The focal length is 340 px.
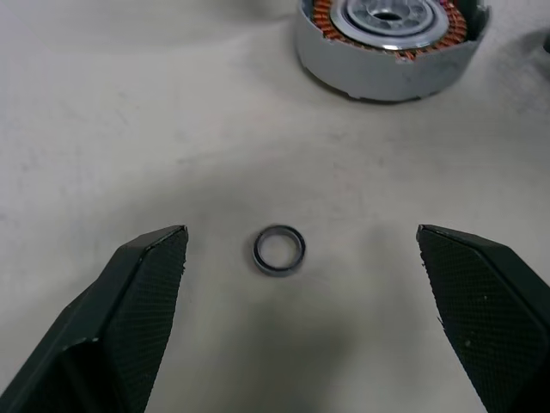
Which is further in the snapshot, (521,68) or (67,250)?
(521,68)

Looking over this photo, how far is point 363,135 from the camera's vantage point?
15.6 cm

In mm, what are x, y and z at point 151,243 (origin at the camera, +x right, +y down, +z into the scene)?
(-29, 9, 78)

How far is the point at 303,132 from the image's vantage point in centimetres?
15.8

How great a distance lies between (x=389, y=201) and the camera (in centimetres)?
13.4

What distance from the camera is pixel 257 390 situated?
0.096 metres

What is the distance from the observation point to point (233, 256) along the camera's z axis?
0.124 meters

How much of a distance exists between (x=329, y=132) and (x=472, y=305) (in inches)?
4.03

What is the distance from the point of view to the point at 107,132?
159 mm

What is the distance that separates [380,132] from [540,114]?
0.080 metres

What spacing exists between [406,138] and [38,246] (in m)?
0.161

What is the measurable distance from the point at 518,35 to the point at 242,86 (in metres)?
0.164

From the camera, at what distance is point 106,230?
0.429 ft

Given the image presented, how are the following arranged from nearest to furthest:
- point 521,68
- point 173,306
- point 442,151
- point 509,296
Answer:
1. point 509,296
2. point 173,306
3. point 442,151
4. point 521,68

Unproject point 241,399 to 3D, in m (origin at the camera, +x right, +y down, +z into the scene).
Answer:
(-0.009, 0.054, 0.093)

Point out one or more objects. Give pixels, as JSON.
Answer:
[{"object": "small metal ring", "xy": [280, 250]}]

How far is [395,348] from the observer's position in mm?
98

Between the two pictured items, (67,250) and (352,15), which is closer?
(67,250)
